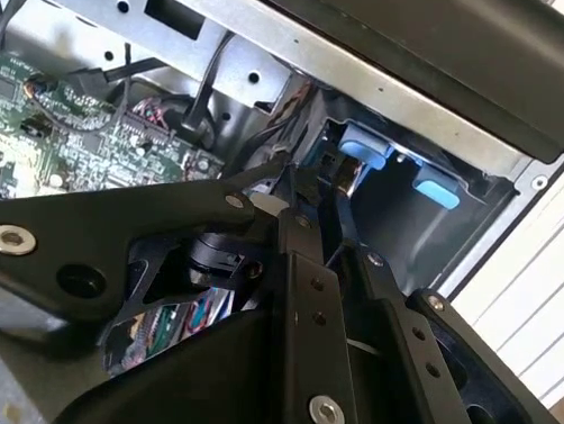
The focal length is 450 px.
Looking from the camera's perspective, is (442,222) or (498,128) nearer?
(498,128)

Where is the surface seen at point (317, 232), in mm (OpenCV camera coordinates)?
(10, 5, 120)

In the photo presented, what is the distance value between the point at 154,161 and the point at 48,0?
0.127 metres

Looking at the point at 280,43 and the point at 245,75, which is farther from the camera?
the point at 245,75

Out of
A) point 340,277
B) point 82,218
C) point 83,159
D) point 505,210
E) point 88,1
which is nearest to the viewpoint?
point 82,218

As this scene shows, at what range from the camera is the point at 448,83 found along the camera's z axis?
0.128m

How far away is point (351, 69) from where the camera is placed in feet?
0.418

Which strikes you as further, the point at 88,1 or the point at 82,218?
the point at 88,1

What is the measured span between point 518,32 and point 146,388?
128mm

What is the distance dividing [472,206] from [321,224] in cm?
6.5

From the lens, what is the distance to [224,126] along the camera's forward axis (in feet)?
0.987

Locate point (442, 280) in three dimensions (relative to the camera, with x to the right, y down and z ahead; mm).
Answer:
(61, 26, 167)

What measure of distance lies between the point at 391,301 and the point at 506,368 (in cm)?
3.1

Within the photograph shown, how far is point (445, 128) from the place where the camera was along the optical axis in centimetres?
13.4

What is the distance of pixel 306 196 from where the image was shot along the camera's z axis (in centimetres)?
13.5

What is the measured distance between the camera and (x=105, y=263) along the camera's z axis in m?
0.073

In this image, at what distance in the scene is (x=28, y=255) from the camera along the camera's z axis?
0.067 m

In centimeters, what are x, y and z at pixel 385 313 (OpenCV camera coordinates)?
(2.2, 2.2, 9.5)

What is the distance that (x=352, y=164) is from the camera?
0.156m

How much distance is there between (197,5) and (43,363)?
98 mm

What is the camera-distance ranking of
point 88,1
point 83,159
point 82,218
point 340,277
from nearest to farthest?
point 82,218, point 340,277, point 88,1, point 83,159

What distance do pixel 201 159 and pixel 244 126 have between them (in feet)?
0.119

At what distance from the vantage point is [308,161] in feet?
0.509
